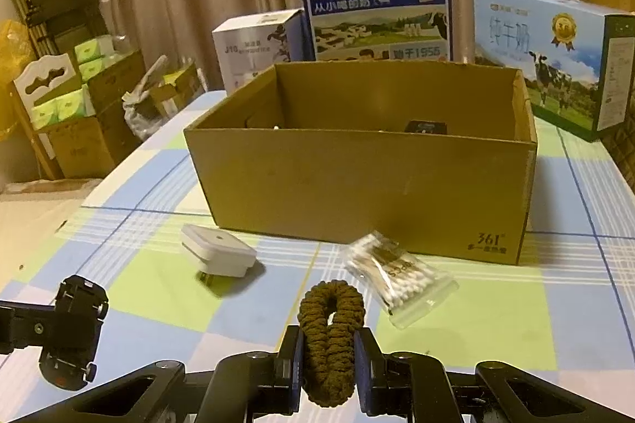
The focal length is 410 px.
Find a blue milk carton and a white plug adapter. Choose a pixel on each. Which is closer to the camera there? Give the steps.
Blue milk carton: at (376, 5), depth ~ 52.2 cm
White plug adapter: at (219, 250), depth ~ 35.7 cm
Depths: 35.7 < 52.2
Closer: white plug adapter
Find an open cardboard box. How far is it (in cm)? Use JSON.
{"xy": [362, 183], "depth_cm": 35.8}
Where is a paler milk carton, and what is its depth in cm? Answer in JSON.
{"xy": [554, 57], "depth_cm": 51.3}
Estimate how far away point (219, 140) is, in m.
0.381
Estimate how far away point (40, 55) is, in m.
1.345
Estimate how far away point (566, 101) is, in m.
0.531
